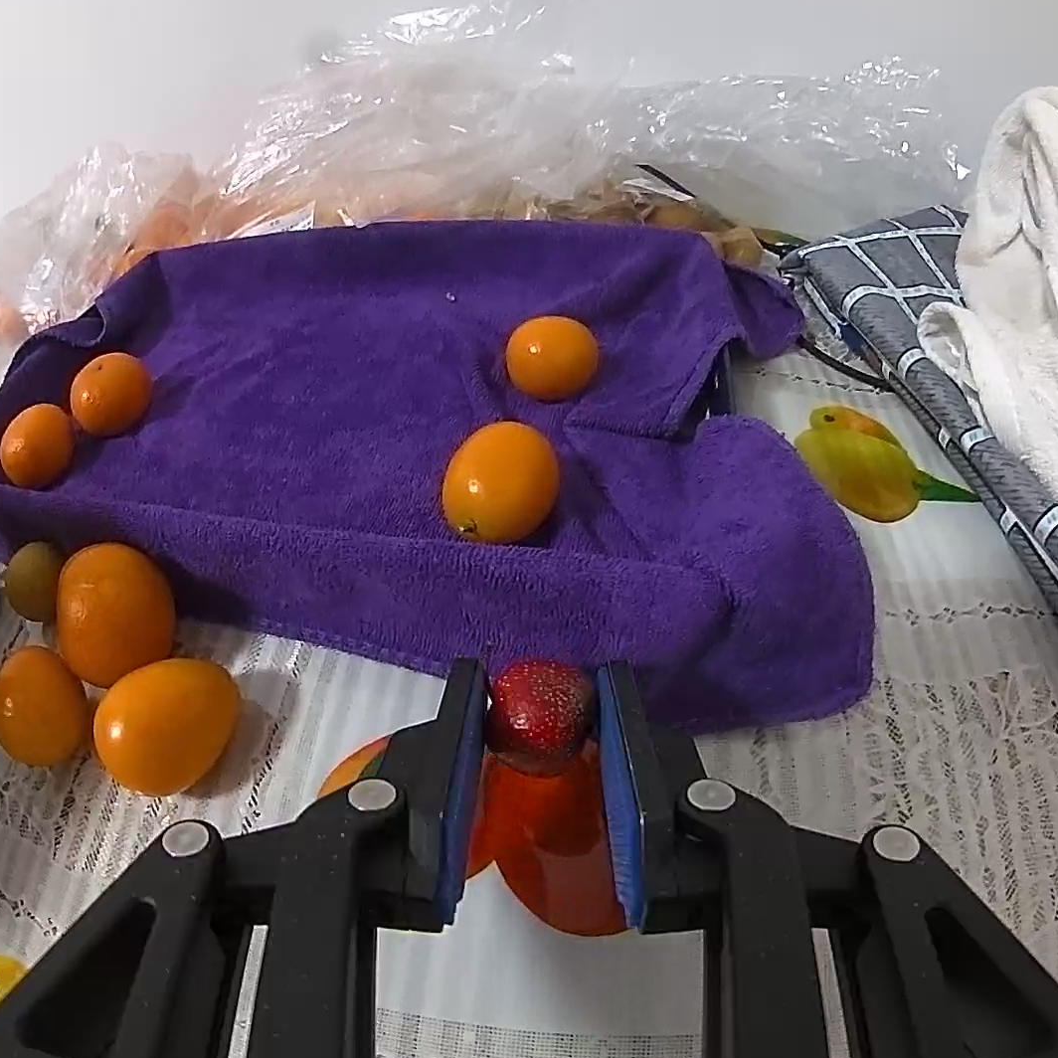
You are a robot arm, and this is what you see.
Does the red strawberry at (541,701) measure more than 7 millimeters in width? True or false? true
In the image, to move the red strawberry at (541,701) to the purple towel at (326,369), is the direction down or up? up
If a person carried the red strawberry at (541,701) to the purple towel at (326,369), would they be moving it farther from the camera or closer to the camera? farther
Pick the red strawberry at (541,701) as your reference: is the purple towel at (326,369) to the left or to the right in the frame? left
